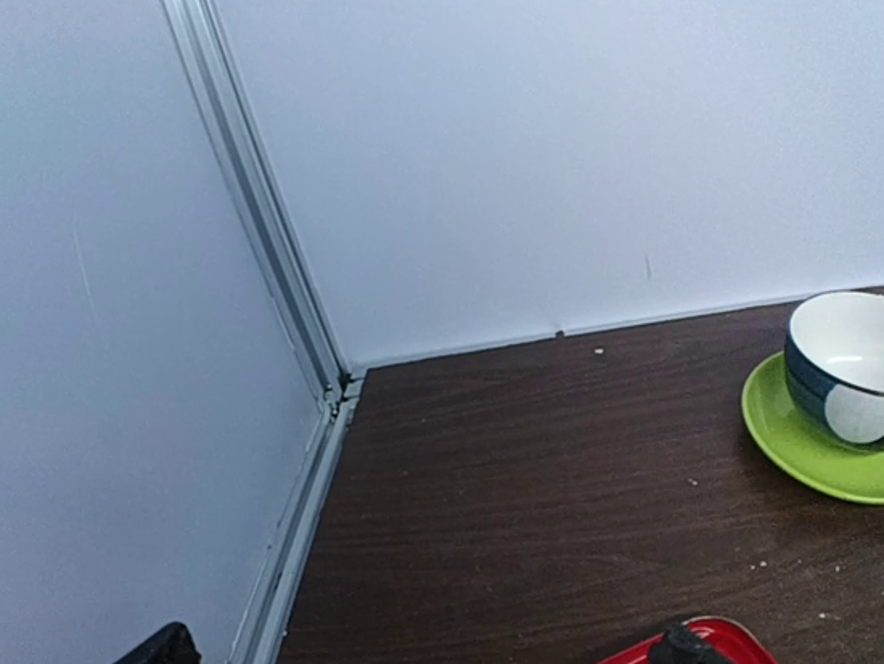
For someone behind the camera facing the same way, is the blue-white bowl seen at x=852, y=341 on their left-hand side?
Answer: No.
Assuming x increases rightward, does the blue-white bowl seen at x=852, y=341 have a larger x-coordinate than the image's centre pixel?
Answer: Yes.
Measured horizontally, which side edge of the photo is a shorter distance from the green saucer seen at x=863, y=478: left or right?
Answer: Right.
